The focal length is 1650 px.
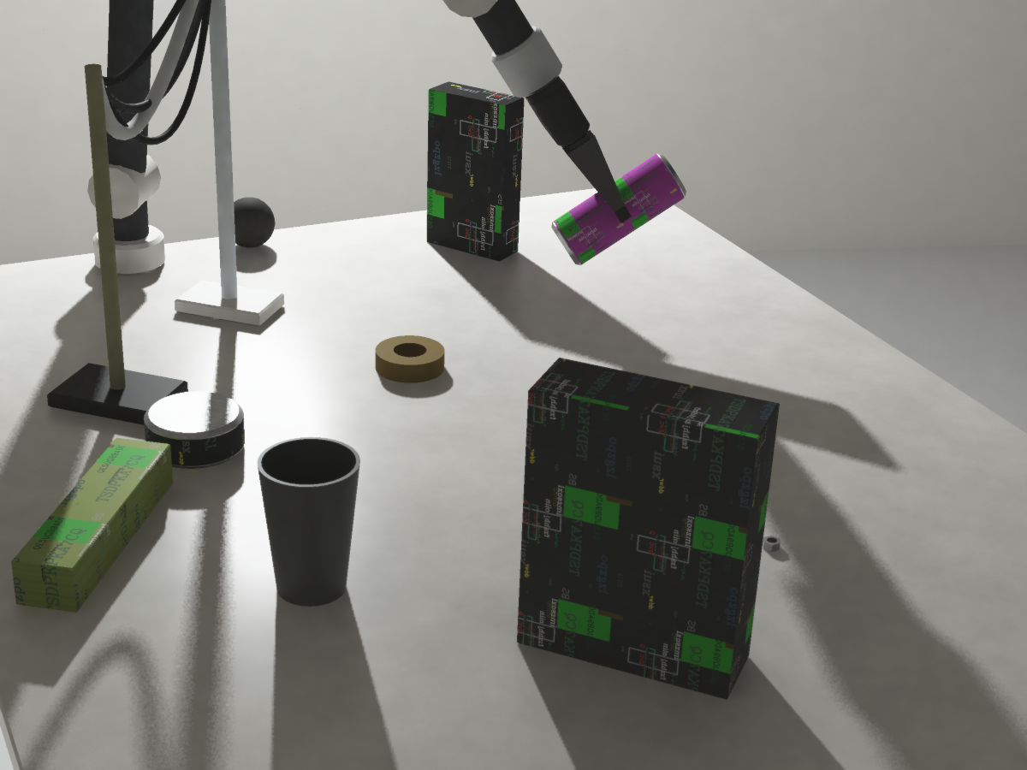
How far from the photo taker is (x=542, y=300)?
1.756 metres

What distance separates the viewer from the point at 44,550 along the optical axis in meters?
1.212

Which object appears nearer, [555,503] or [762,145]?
[555,503]

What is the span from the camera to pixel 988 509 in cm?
139.3

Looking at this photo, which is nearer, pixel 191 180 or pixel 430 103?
pixel 430 103

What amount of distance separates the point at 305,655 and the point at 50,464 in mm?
361

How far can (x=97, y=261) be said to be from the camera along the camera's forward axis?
1.780 m

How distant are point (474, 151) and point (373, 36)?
2333mm

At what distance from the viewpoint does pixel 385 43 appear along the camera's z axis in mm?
4058

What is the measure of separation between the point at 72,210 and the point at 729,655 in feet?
10.866

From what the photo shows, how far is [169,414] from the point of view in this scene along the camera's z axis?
4.652ft

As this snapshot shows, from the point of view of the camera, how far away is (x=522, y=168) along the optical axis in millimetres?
4256

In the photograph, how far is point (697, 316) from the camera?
173.4 cm

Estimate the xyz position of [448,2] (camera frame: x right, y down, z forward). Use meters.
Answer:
(-0.060, -0.357, 1.540)

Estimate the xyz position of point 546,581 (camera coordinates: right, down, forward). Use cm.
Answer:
(2.3, 13.8, 116.2)

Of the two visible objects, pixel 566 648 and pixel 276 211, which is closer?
pixel 566 648

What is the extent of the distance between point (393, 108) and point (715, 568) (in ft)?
10.397
